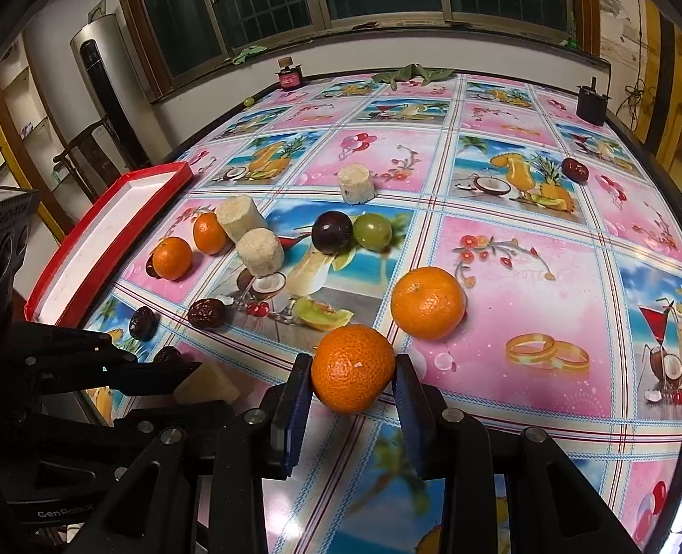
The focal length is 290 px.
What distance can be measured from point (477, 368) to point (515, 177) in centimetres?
19.1

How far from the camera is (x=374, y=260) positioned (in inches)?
7.34

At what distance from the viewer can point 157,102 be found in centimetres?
149.7

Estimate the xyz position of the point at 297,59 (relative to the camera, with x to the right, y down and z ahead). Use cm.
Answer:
(-24.0, -114.0, 116.4)

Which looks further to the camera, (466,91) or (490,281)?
(466,91)

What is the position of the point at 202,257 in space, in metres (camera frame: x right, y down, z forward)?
(-0.121, -0.018, 0.228)

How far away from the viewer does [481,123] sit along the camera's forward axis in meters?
0.298

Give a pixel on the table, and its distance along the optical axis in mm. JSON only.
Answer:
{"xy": [505, 257], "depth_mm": 166}

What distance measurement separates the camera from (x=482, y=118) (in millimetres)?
311

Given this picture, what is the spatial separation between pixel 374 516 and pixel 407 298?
0.337 ft

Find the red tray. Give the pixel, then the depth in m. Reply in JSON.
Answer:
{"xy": [110, 228], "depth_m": 0.319}

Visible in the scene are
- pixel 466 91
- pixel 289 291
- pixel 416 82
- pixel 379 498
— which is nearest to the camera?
pixel 379 498

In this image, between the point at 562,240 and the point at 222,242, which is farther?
the point at 222,242

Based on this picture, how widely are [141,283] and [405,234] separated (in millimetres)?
244

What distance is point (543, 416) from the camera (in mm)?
101

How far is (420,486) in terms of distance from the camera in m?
0.097

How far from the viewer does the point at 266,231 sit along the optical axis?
0.195 m

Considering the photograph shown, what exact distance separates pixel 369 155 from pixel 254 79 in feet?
5.054

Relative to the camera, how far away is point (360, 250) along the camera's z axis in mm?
195
